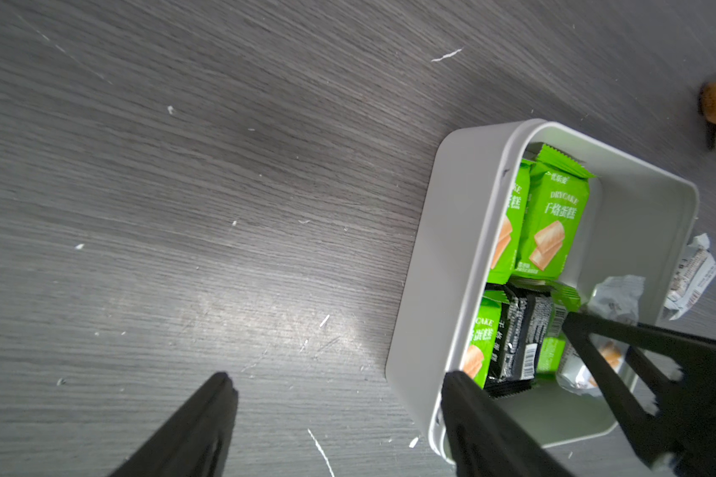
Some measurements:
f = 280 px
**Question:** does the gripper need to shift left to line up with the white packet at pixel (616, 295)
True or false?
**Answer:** false

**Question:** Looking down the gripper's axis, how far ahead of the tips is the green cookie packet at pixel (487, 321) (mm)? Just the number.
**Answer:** 73

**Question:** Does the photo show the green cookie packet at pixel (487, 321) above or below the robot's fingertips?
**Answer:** above

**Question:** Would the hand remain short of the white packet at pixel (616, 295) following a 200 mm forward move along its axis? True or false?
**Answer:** false

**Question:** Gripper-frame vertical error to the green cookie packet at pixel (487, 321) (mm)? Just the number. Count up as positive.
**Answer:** -40

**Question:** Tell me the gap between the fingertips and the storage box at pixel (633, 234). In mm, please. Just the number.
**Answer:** 278

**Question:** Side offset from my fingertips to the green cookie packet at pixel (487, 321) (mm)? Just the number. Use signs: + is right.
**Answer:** 100

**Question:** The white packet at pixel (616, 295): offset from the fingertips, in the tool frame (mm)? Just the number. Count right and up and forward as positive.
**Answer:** [204, -40, 97]

